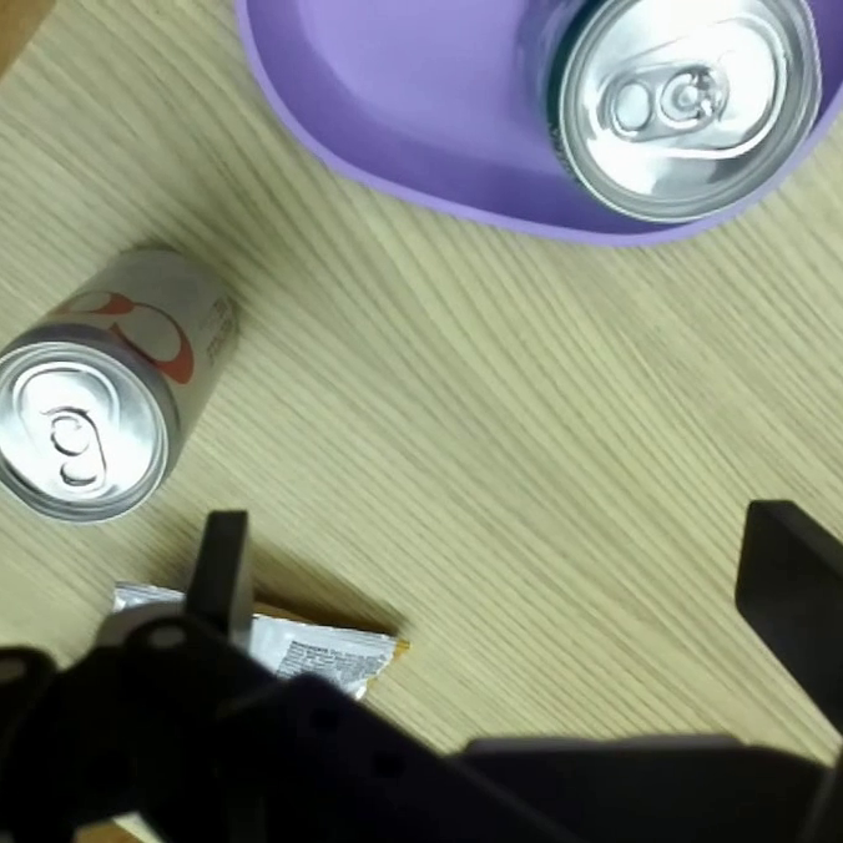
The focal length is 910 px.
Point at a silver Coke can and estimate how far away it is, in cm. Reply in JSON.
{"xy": [80, 424], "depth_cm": 24.2}
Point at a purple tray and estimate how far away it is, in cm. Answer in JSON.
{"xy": [392, 112], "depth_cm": 29.9}
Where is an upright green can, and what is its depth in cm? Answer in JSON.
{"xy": [685, 106], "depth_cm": 19.2}
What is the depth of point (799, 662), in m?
0.142
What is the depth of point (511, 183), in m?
0.299
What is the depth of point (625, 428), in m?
0.339
